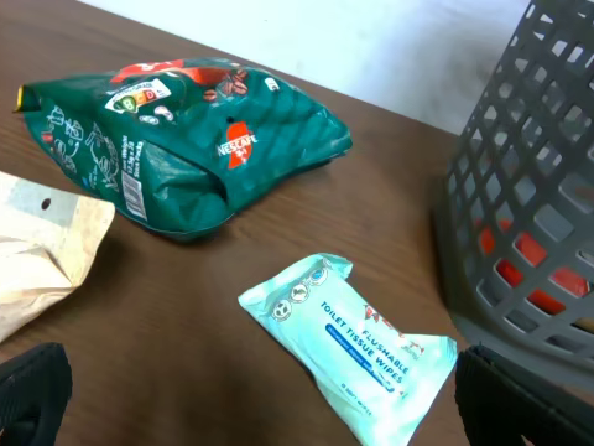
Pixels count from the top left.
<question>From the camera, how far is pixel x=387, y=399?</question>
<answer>Looks like 223 mm.</answer>
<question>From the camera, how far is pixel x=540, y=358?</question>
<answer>Looks like 304 mm.</answer>
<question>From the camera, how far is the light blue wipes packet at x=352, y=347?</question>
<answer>Looks like 229 mm.</answer>
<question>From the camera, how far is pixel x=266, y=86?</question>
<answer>Looks like 327 mm.</answer>
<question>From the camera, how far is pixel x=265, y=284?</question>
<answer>Looks like 278 mm.</answer>
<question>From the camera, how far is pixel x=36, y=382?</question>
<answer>Looks like 78 mm.</answer>
